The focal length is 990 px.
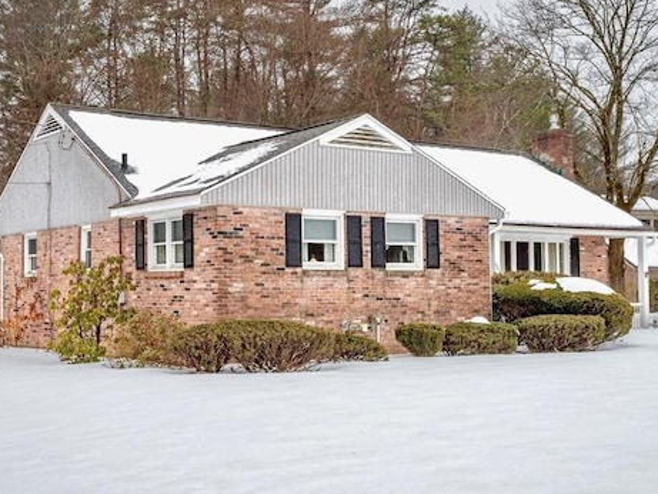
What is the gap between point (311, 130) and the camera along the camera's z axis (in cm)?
2110

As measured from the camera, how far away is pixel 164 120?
83.6ft

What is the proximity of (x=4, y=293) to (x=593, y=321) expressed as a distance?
52.9 feet

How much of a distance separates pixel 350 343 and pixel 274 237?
2693 mm

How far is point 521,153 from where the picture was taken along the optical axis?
33.5m

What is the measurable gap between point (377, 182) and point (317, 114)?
63.0 feet

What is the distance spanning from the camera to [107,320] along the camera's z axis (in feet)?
72.4

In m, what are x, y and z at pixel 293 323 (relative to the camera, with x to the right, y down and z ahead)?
(-0.61, 1.30, 16.94)

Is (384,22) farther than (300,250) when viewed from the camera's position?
Yes

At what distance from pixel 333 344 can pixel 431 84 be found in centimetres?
2893

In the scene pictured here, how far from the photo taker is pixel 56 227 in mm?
24781

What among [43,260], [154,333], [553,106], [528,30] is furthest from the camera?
[553,106]

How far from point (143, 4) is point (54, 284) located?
17.5m

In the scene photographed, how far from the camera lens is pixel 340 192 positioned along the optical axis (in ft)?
67.4

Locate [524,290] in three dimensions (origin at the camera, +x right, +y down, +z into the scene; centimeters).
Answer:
(459, 102, 2349)

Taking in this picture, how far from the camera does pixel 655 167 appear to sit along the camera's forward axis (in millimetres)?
35636

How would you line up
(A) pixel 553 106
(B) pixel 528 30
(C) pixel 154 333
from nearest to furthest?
1. (C) pixel 154 333
2. (B) pixel 528 30
3. (A) pixel 553 106

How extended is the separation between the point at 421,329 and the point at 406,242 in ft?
9.08

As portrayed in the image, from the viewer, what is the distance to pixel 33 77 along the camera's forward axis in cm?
3573

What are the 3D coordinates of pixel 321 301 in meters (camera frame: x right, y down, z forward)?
(-0.15, 1.11, 20.09)

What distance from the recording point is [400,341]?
2023 cm

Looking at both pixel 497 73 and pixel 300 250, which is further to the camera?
pixel 497 73

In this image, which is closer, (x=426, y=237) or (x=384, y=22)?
(x=426, y=237)
